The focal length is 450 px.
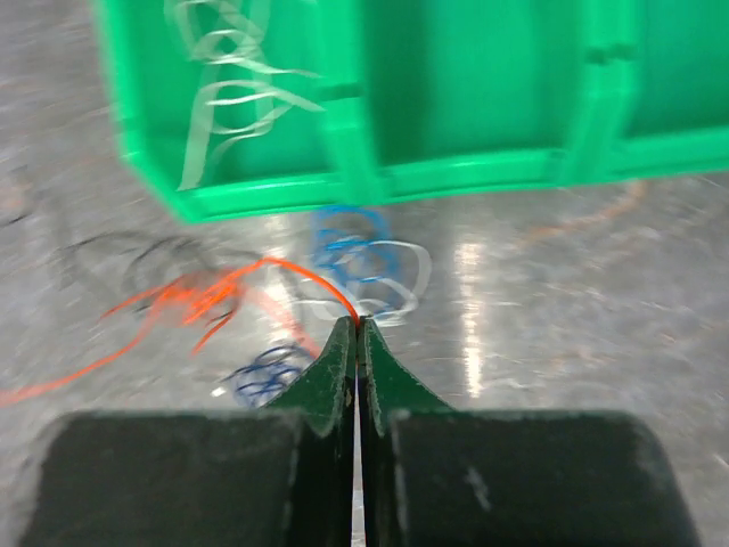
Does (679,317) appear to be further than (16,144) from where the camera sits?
No

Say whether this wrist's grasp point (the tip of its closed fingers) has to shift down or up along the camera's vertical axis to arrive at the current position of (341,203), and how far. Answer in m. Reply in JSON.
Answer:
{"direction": "up", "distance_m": 0.061}

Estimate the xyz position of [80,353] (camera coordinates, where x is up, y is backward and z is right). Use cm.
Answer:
(-6.5, -35.8, -22.9)

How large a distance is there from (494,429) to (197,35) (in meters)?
0.32

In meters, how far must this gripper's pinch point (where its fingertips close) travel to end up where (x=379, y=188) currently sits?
0.13

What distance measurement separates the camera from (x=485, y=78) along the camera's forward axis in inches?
10.68

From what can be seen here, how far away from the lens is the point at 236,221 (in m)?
0.32

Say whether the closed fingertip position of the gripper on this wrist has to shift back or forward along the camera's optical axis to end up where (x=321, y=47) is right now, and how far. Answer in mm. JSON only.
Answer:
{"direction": "forward", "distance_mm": 61}

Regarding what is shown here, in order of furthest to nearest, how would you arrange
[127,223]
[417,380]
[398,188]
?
1. [127,223]
2. [398,188]
3. [417,380]

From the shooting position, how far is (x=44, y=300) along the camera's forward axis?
0.35 meters

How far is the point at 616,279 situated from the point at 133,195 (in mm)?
340

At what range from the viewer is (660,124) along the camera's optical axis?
10.07 inches

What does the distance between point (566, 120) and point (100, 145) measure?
0.31 metres

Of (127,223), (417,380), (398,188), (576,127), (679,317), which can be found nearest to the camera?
(417,380)

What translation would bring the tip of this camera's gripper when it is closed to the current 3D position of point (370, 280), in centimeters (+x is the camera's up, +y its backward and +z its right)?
(1.4, -16.0, 0.8)

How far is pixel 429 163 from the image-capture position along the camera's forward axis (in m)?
0.25

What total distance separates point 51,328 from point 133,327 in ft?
0.25

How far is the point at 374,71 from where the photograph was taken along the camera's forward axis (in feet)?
0.92

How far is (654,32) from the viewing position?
0.25 m

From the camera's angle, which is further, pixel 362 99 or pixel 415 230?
pixel 415 230

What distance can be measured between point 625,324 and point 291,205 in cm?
22.8

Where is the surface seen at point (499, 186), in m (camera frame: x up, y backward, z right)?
(0.050, -0.254, 0.078)

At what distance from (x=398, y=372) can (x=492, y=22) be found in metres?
0.25

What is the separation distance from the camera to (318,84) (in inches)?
8.42

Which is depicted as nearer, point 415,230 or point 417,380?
point 417,380

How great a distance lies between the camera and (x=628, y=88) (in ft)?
0.63

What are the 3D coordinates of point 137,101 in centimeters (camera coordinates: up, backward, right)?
(9.1, -23.4, -12.0)
